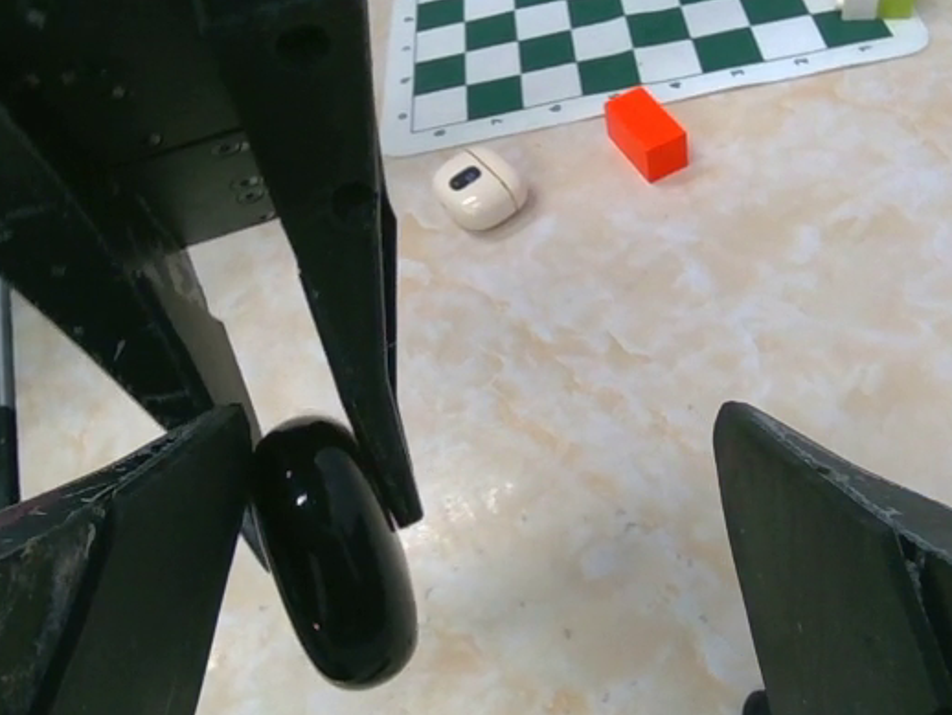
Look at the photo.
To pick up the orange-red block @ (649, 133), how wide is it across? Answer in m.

0.031 metres.

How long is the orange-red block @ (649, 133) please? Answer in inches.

2.2 inches.

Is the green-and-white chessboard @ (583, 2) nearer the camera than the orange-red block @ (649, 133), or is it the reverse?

The orange-red block.

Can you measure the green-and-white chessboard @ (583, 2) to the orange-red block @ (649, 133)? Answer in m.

0.175 metres.

